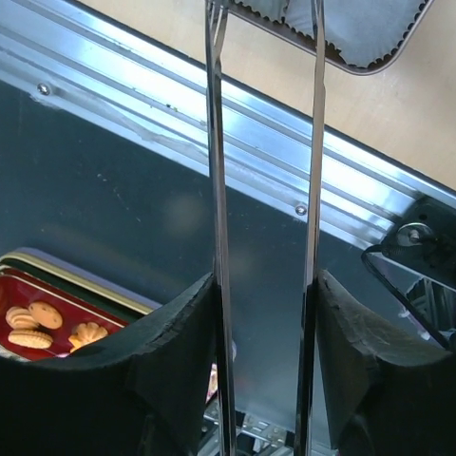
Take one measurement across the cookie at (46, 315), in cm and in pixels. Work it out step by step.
Real size: about 4.3 cm
Edge pixels: (33, 302), (58, 327)
Apparent size = sqrt((58 - 33)^2 + (327 - 302)^2) = 35 px
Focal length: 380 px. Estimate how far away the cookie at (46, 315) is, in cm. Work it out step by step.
Distance from the camera = focal length * real size / apparent size = 380 * 4.3 / 35 = 46.7 cm
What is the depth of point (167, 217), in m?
0.377
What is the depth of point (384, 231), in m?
0.341
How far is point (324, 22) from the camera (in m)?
0.235
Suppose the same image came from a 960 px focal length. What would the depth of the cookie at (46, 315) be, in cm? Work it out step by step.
Distance from the camera = focal length * real size / apparent size = 960 * 4.3 / 35 = 117.9 cm
